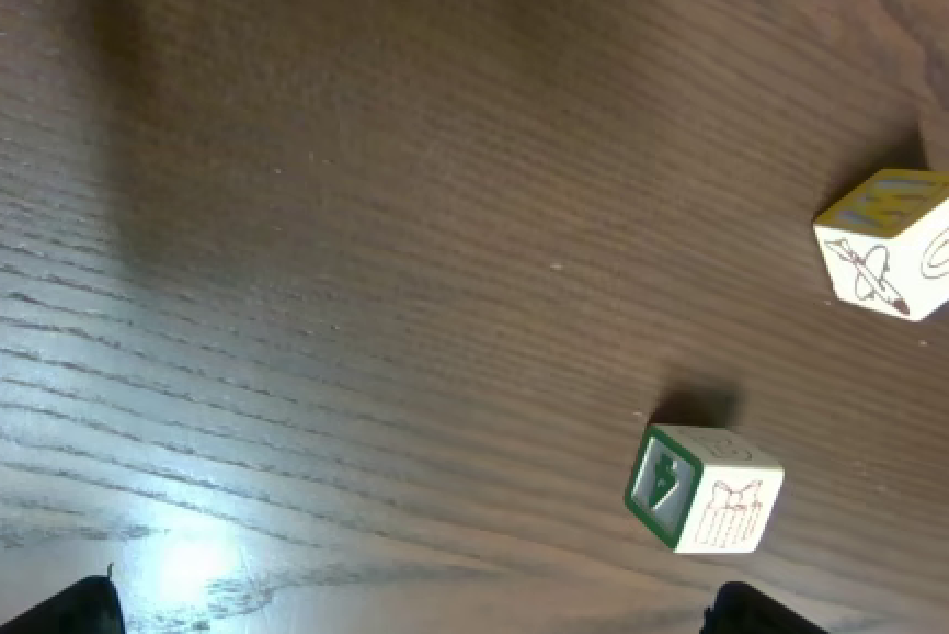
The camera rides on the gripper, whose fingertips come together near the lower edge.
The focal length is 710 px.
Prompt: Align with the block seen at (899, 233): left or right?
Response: My answer: right.

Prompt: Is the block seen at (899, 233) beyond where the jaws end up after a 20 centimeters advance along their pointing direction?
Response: No

